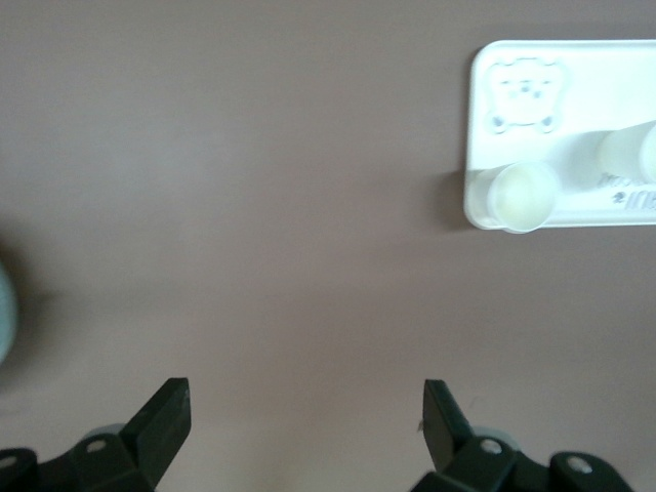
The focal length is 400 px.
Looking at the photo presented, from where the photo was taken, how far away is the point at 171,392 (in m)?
0.135

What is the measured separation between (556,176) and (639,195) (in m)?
0.119

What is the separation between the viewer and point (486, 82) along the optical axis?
47.3cm

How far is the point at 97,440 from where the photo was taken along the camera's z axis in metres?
0.105

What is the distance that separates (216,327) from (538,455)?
0.517m

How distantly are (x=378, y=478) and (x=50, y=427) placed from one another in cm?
47.3

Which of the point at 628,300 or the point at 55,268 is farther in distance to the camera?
the point at 628,300

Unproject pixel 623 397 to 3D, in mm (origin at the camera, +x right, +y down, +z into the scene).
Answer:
(434, 218, 584)

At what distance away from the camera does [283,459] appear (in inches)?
22.73

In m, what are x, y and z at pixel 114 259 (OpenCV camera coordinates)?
(-0.275, 0.012, 0.501)

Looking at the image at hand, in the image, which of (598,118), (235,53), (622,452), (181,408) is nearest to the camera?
(181,408)

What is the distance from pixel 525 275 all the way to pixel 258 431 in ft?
1.412

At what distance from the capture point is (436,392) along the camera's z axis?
0.446 ft

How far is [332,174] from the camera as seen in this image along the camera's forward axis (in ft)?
1.614

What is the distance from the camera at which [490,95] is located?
1.566 feet

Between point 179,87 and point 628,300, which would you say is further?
point 628,300

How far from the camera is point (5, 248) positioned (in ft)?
1.612

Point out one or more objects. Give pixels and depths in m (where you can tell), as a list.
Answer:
- corner cup [523, 195]
- tray [574, 103]: 0.485 m
